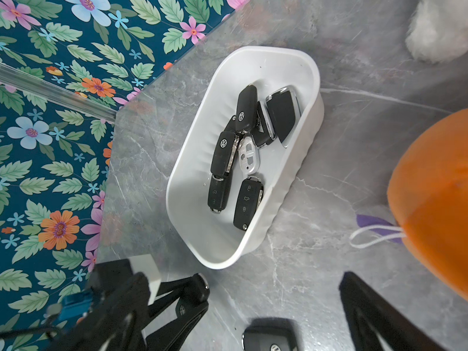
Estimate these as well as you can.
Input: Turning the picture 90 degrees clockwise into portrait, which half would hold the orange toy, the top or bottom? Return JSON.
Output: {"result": "bottom"}
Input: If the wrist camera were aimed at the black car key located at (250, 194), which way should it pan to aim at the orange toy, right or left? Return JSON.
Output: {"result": "right"}
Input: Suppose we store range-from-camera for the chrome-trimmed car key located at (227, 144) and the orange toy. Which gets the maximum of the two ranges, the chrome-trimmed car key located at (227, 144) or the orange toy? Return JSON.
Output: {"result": "the chrome-trimmed car key"}
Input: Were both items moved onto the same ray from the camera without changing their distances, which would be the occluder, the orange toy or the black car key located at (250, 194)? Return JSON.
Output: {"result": "the orange toy"}
